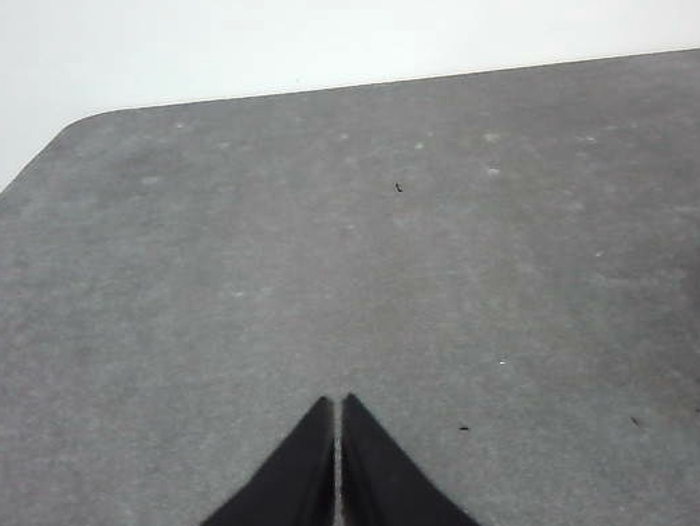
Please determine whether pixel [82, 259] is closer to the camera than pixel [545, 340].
no
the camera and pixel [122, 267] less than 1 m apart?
yes
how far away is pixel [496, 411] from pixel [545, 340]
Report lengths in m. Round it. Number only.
0.06
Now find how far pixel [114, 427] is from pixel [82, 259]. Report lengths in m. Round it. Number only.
0.17
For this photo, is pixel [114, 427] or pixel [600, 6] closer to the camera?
pixel [114, 427]
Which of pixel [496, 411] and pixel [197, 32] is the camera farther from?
pixel [197, 32]
